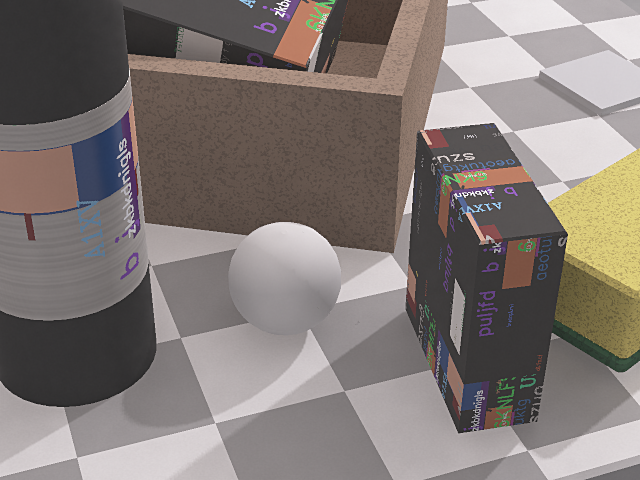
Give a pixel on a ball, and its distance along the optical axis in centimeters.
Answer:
[284,278], 41.0 centimeters

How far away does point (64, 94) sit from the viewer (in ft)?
1.10

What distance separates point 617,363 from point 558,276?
0.07 meters

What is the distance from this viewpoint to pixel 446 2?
0.61m

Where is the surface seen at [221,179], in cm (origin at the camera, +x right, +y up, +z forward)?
(-4.1, 2.5, 47.7)

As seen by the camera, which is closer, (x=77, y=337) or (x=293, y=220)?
(x=77, y=337)

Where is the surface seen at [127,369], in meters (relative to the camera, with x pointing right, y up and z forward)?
(-0.069, -0.046, 0.409)

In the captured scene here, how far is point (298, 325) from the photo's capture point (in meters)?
0.42

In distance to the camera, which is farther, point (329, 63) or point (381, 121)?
point (329, 63)

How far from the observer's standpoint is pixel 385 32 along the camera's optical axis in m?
0.63

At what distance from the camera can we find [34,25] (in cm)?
32.4

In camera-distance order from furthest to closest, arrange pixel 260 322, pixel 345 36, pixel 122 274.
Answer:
pixel 345 36
pixel 260 322
pixel 122 274

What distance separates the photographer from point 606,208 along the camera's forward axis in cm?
44.2

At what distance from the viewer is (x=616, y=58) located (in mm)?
621

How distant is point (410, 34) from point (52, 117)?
7.53 inches

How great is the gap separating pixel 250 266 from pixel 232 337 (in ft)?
0.12

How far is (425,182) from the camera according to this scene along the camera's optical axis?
0.40m

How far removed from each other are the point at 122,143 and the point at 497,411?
0.511 feet
